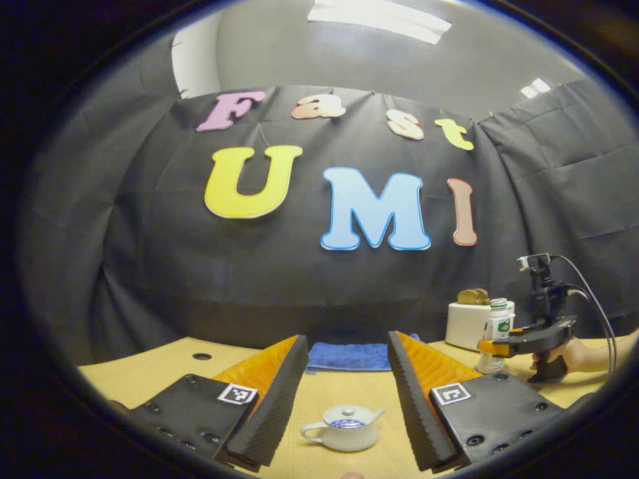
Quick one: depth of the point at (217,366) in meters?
About 0.441 metres.

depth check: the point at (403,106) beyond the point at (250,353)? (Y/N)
Y

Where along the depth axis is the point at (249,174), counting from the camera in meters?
0.727 metres from the camera.

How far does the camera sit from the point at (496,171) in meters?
Approximately 0.741 metres.

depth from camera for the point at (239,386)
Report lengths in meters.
Its depth is about 0.069 metres.

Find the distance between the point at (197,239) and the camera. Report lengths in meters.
About 0.659 metres from the camera.

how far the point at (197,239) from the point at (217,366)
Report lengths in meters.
Just about 0.467 metres.

